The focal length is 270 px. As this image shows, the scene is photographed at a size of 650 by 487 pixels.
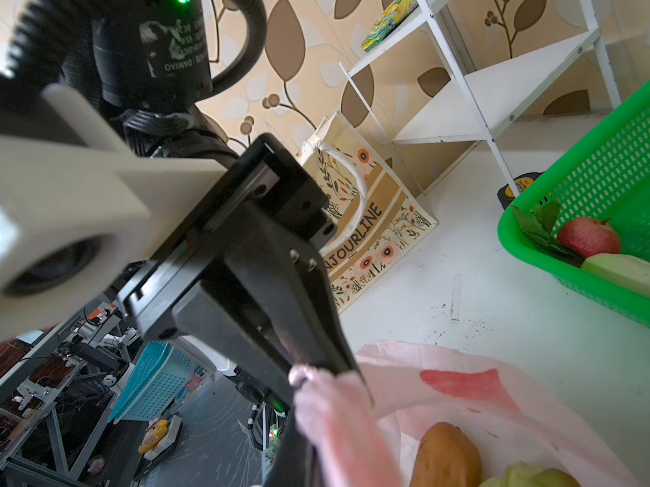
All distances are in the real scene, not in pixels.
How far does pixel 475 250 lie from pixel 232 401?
2.030ft

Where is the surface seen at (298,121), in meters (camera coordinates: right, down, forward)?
(-0.066, -0.286, 0.670)

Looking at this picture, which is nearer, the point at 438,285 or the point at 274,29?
the point at 438,285

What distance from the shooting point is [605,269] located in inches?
11.27

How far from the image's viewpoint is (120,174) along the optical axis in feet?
0.20

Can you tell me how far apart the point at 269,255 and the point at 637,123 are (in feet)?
1.63

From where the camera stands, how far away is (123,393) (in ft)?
2.88

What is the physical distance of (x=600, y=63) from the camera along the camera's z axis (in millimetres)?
406

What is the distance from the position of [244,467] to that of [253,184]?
0.56m

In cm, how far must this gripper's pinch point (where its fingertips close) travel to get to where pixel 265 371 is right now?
2.1

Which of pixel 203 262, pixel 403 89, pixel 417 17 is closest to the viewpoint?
pixel 203 262

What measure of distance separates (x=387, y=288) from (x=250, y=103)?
1.657 feet

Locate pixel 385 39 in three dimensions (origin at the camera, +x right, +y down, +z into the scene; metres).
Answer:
(0.098, -0.313, 0.441)

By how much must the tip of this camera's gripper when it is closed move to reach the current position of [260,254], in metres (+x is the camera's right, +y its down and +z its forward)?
(-0.021, -0.044, 0.008)

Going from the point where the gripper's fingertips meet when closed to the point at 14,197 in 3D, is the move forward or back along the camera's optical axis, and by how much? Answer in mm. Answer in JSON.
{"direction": "back", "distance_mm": 54}

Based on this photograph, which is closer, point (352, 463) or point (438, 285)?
point (352, 463)

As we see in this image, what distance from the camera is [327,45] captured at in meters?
0.64

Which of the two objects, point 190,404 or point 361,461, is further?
point 190,404

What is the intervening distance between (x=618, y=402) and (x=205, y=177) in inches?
15.14

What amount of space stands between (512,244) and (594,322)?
0.11 meters

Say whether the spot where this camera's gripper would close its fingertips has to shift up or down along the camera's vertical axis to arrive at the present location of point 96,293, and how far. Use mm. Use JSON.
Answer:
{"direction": "up", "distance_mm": 36}

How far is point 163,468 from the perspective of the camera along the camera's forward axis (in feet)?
2.16

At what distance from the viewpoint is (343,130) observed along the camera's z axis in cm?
52.1

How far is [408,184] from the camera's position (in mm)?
735

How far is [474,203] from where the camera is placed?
1.874ft

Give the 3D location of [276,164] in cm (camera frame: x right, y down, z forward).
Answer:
(-2.2, -3.3, 11.9)

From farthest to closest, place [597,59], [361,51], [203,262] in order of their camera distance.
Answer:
[361,51] > [597,59] > [203,262]
